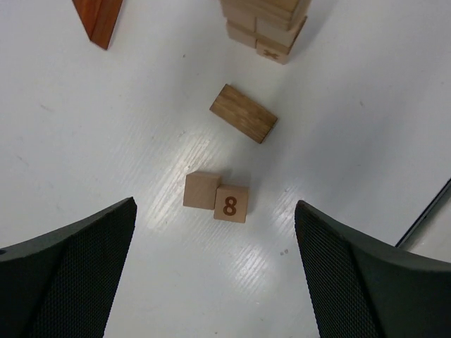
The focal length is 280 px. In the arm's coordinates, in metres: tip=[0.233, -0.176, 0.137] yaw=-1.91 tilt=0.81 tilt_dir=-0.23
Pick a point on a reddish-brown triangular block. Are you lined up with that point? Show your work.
Reddish-brown triangular block: at (97, 14)
Going straight down, the gripper lands at: (233, 178)
Error right in the picture ≈ -0.126 m
Error up in the picture ≈ 0.152 m
Picture right, in the arm's axes = (cos(yaw), sin(yaw)) = (cos(-1.91), sin(-1.91)) = (-0.333, -0.943)
Picture up, in the arm's axes = (-sin(yaw), cos(yaw)) = (0.943, -0.333)
Move = error right × picture right + error up × picture up = -0.126 × (-0.333, -0.943) + 0.152 × (0.943, -0.333) = (0.185, 0.068) m
Target = tip + move = (0.233, -0.176) + (0.185, 0.068) = (0.418, -0.108) m
Length of the move = √(0.185² + 0.068²) = 0.197 m
Lined up (within 0.02 m)? 0.197 ≥ 0.02, so no
